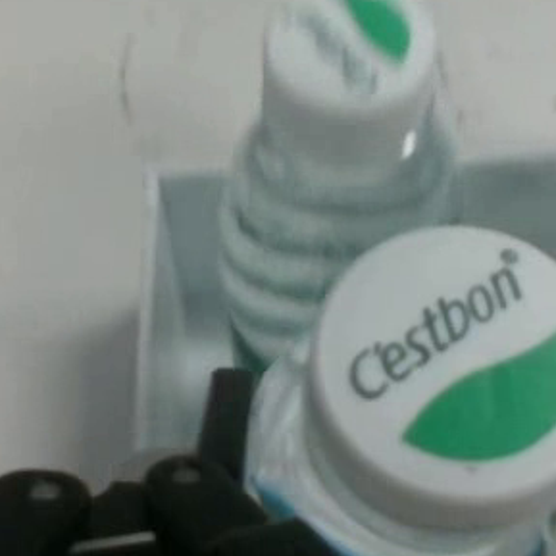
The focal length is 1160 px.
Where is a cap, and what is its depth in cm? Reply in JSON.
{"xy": [349, 64], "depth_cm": 23.2}
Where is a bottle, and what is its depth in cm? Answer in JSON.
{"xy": [345, 160], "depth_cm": 25.0}
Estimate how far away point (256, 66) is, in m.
0.440
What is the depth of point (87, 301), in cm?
39.9
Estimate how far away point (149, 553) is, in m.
0.132
